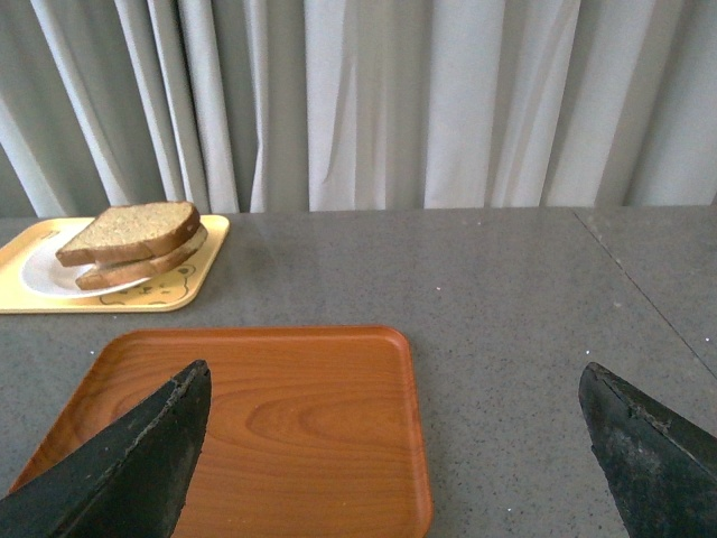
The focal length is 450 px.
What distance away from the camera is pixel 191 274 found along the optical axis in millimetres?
569

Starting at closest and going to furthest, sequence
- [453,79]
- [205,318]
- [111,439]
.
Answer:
1. [111,439]
2. [205,318]
3. [453,79]

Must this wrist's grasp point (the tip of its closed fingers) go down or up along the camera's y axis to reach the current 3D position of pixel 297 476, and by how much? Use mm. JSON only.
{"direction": "down", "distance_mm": 131}

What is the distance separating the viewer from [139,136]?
66.4 cm

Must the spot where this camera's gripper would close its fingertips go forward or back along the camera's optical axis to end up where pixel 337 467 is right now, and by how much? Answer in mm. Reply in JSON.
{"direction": "forward", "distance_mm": 241}

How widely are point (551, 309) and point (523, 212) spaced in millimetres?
258

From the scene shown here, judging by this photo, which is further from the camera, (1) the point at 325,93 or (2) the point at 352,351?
(1) the point at 325,93

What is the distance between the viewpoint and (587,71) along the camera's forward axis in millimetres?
598

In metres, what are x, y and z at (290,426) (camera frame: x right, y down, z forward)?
(-0.057, 0.128, 0.374)

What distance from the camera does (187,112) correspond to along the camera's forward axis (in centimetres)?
62.4

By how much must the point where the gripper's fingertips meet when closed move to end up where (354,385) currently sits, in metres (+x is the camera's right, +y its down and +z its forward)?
(-0.012, 0.079, 0.310)

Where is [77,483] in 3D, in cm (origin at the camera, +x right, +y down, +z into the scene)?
(-4.0, 3.0, 6.3)

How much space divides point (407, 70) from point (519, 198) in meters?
0.259

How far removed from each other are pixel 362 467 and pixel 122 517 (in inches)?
11.70

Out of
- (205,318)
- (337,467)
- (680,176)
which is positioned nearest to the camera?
(337,467)

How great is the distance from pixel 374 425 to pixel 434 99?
458mm

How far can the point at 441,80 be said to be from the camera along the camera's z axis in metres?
0.604

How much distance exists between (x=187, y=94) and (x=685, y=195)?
2.490 feet

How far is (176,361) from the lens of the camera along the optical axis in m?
0.441

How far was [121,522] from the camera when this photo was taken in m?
0.068

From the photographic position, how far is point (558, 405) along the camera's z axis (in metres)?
0.393

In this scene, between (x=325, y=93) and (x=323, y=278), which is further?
(x=325, y=93)

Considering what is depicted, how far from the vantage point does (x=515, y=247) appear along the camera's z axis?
0.622m

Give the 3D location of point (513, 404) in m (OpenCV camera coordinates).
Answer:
(0.137, 0.115, 0.394)

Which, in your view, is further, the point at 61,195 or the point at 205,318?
the point at 61,195

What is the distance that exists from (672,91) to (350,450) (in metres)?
0.672

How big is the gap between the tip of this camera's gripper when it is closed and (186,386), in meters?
0.044
